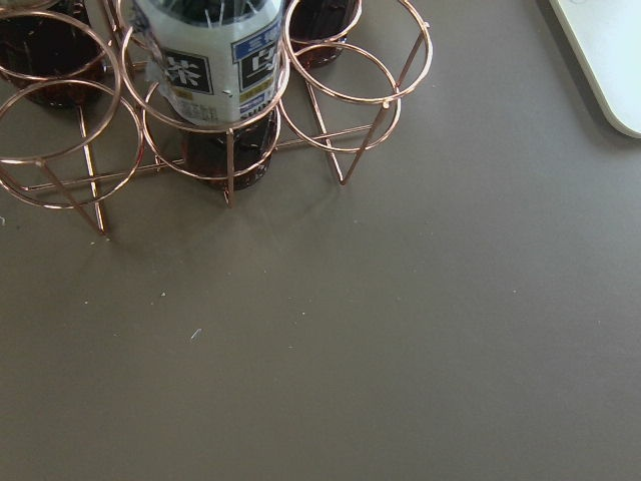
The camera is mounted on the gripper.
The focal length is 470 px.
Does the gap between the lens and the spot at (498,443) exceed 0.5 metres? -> no
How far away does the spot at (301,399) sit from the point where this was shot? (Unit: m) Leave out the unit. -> 0.317
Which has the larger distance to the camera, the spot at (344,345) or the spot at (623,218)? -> spot at (623,218)
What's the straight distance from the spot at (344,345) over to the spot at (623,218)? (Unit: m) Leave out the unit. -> 0.274
